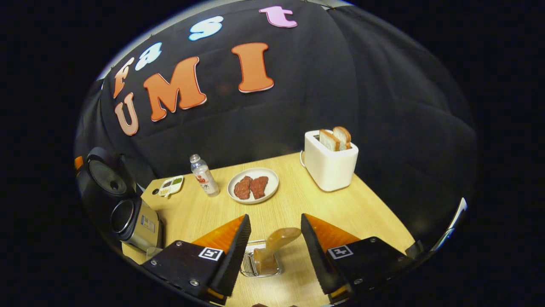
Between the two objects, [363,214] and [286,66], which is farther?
[286,66]

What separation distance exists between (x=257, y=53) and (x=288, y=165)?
597 millimetres

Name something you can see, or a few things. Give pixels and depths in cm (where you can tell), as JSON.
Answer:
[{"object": "small bottle", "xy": [203, 175], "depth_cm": 43.9}, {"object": "cooker", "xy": [130, 217]}, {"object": "wooden table", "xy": [366, 213], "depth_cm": 30.0}, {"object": "wooden spoon", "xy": [272, 249]}, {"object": "wire chopstick holder", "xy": [260, 264]}, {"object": "small divided dish", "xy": [170, 186], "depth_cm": 55.3}]

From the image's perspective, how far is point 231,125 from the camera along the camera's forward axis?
0.599 meters

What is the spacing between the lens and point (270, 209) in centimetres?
40.2

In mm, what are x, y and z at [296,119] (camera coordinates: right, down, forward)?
(109, -202, 630)

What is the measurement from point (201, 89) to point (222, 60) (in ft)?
0.576

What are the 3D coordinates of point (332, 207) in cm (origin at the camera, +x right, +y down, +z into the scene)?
(17.8, 17.5, 35.9)

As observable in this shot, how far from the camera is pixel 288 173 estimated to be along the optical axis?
1.833 feet

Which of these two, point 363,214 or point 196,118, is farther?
point 196,118

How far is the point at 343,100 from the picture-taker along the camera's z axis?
0.604 meters

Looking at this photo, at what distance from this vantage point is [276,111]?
0.595 m

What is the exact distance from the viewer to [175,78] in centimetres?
40.1

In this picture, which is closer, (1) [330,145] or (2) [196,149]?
(1) [330,145]

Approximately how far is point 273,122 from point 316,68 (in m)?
0.377

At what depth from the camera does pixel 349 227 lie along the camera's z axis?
10.97 inches

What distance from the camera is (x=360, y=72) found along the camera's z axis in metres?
0.493

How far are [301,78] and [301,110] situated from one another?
0.180 meters
